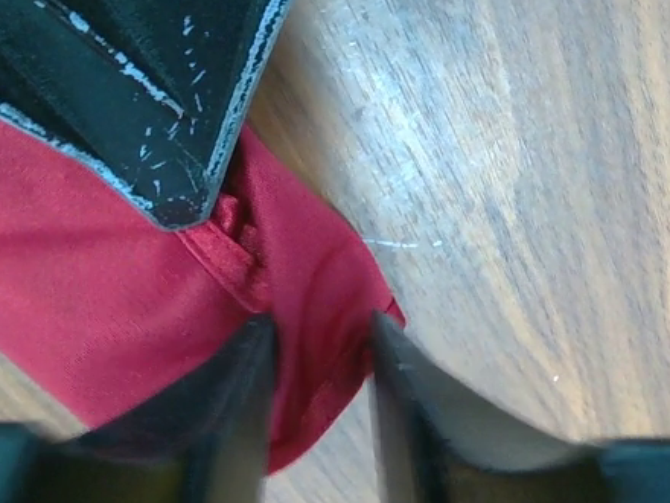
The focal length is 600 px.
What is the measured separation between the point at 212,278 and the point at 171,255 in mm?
12

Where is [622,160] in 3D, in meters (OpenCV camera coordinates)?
(0.078, -0.025, 0.164)

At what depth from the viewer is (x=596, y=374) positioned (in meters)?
0.189

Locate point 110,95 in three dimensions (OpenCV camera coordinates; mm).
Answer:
(-40, -28, 105)

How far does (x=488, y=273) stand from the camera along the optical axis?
17.2 centimetres

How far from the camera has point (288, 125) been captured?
0.491ft

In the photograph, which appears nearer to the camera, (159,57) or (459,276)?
(159,57)

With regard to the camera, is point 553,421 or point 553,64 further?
point 553,421

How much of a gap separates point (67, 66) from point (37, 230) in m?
0.059

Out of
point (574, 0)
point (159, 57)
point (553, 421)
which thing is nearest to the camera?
point (159, 57)

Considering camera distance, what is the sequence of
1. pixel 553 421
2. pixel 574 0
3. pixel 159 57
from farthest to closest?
pixel 553 421 > pixel 574 0 > pixel 159 57

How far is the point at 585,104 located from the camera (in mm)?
157

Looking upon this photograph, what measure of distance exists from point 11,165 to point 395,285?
102 mm

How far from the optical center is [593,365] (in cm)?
18.8

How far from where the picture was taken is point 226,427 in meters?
0.078

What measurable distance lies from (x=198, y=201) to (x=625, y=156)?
115mm

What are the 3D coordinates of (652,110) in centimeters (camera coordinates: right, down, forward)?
(8.4, -3.8, 16.0)

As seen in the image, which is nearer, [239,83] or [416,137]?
[239,83]

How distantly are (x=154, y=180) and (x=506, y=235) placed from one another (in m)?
0.097

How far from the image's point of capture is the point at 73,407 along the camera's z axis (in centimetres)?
15.9

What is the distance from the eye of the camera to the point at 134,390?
15.7 centimetres

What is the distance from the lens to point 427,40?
0.480 ft

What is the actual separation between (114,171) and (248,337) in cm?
4.4
